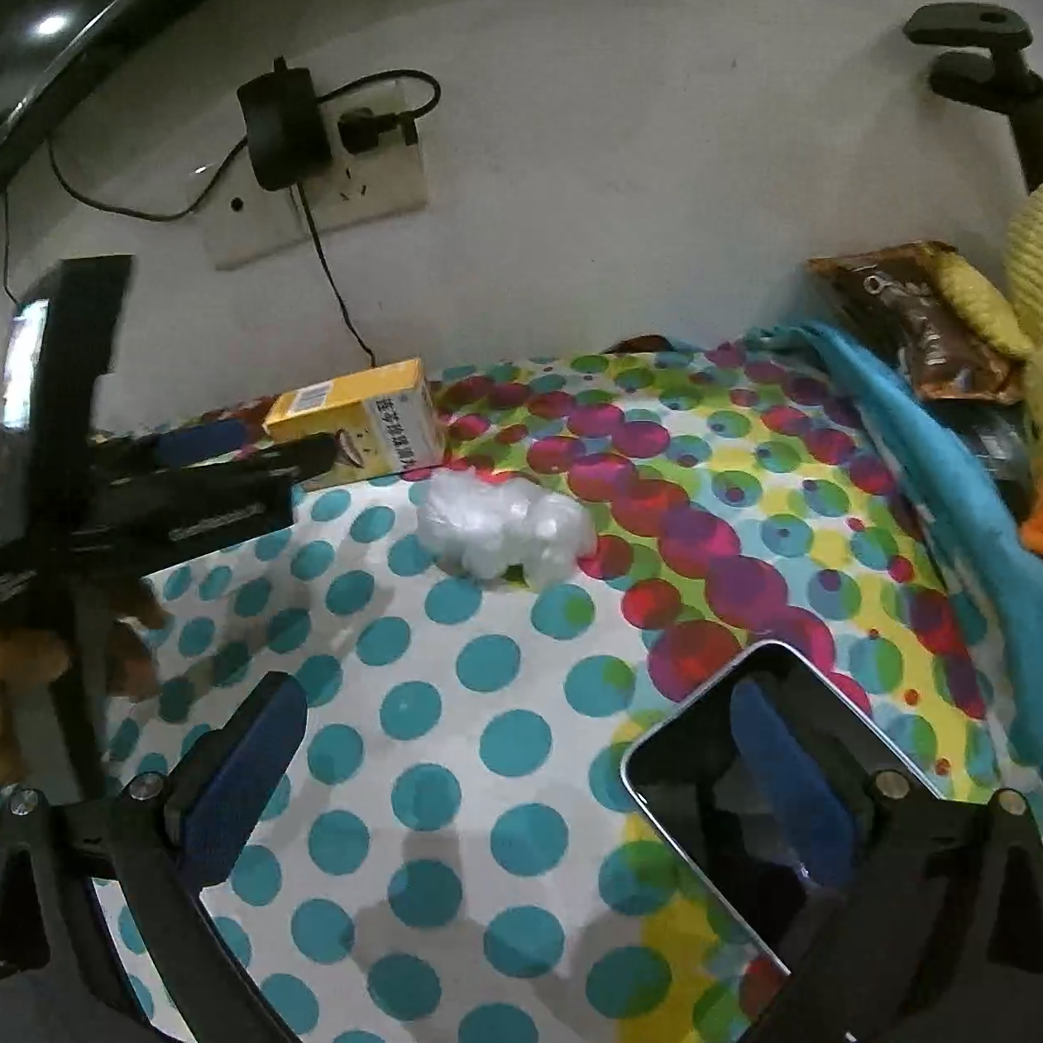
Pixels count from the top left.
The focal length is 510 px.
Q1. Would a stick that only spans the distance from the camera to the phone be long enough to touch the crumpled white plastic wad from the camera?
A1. No.

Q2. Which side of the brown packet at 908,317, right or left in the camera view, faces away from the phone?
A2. Right.

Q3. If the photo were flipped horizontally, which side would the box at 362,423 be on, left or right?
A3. Right.

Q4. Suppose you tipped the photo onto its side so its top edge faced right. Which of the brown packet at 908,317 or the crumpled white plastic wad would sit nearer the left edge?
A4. The crumpled white plastic wad.

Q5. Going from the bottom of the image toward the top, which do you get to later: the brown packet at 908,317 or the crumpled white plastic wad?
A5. The brown packet.

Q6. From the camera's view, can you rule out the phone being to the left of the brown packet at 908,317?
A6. No.

